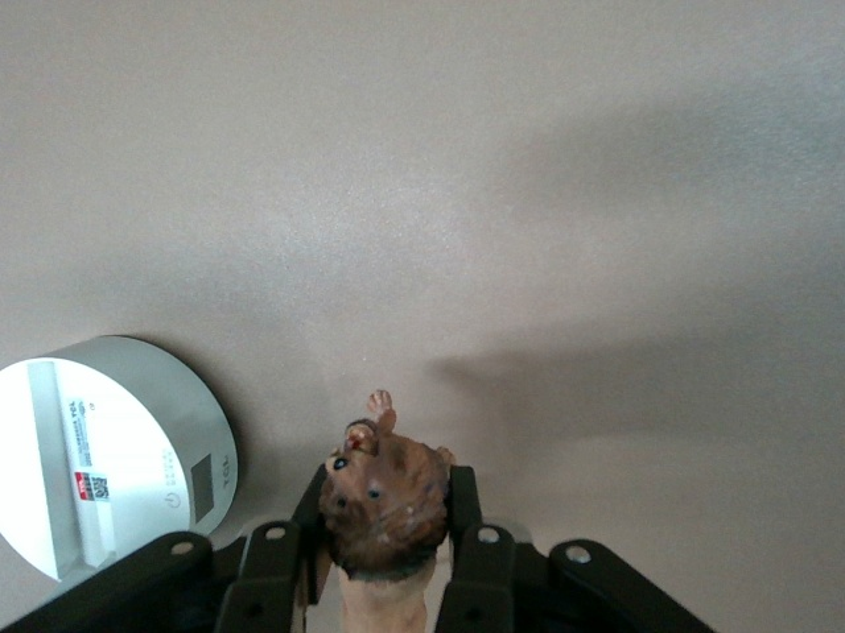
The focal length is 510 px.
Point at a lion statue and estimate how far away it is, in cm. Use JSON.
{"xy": [388, 516], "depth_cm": 11.7}
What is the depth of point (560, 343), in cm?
20.3
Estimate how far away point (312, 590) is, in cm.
12.5
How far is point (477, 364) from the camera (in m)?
0.212
